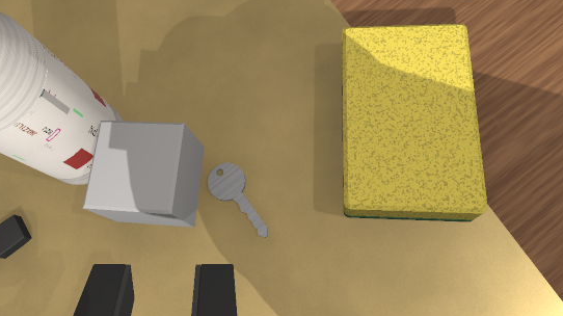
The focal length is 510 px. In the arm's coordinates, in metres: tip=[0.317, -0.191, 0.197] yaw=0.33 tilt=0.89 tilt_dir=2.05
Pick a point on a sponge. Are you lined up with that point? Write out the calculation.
Sponge: at (410, 125)
Spot straight below the gripper: (252, 294)
Error right in the image ≈ 0.082 m
Error up in the image ≈ 0.075 m
Image right, in the arm's axes = (cos(yaw), sin(yaw)) = (cos(0.33), sin(0.33)) = (0.946, 0.324)
Image up, in the arm's axes = (-sin(yaw), cos(yaw)) = (-0.324, 0.946)
Move = error right × image right + error up × image up = 0.082 × (0.946, 0.324) + 0.075 × (-0.324, 0.946) = (0.053, 0.098) m
Target = tip + move = (0.317, -0.191) + (0.053, 0.098) = (0.370, -0.093) m
Length of the move = √(0.053² + 0.098²) = 0.111 m
Lined up (within 0.02 m)? 0.111 ≥ 0.02, so no
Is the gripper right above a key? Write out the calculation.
Key: at (234, 191)
Spot straight below the gripper: (252, 294)
Error right in the image ≈ -0.010 m
Error up in the image ≈ 0.052 m
Image right, in the arm's axes = (cos(yaw), sin(yaw)) = (cos(0.33), sin(0.33)) = (0.946, 0.324)
Image up, in the arm's axes = (-sin(yaw), cos(yaw)) = (-0.324, 0.946)
Move = error right × image right + error up × image up = -0.010 × (0.946, 0.324) + 0.052 × (-0.324, 0.946) = (-0.026, 0.046) m
Target = tip + move = (0.317, -0.191) + (-0.026, 0.046) = (0.291, -0.145) m
Length of the move = √((-0.026)² + 0.046²) = 0.053 m
Lined up (within 0.02 m)? 0.053 ≥ 0.02, so no
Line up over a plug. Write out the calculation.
Plug: at (1, 241)
Spot straight below the gripper: (252, 294)
Error right in the image ≈ -0.139 m
Error up in the image ≈ 0.027 m
Image right, in the arm's axes = (cos(yaw), sin(yaw)) = (cos(0.33), sin(0.33)) = (0.946, 0.324)
Image up, in the arm's axes = (-sin(yaw), cos(yaw)) = (-0.324, 0.946)
Move = error right × image right + error up × image up = -0.139 × (0.946, 0.324) + 0.027 × (-0.324, 0.946) = (-0.140, -0.019) m
Target = tip + move = (0.317, -0.191) + (-0.140, -0.019) = (0.177, -0.210) m
Length of the move = √((-0.140)² + (-0.019)²) = 0.141 m
Already lined up (within 0.02 m)? 0.141 ≥ 0.02, so no
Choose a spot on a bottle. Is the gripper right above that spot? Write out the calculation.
Bottle: at (0, 85)
Spot straight below the gripper: (252, 294)
Error right in the image ≈ -0.081 m
Error up in the image ≈ 0.072 m
Image right, in the arm's axes = (cos(yaw), sin(yaw)) = (cos(0.33), sin(0.33)) = (0.946, 0.324)
Image up, in the arm's axes = (-sin(yaw), cos(yaw)) = (-0.324, 0.946)
Move = error right × image right + error up × image up = -0.081 × (0.946, 0.324) + 0.072 × (-0.324, 0.946) = (-0.100, 0.042) m
Target = tip + move = (0.317, -0.191) + (-0.100, 0.042) = (0.217, -0.149) m
Length of the move = √((-0.100)² + 0.042²) = 0.108 m
Lined up (within 0.02 m)? 0.108 ≥ 0.02, so no
